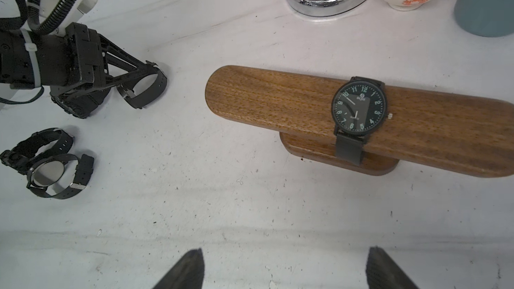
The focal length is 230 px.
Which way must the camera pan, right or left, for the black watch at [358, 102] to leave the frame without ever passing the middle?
Left
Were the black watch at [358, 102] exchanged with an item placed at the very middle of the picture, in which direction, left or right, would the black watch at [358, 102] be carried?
Left
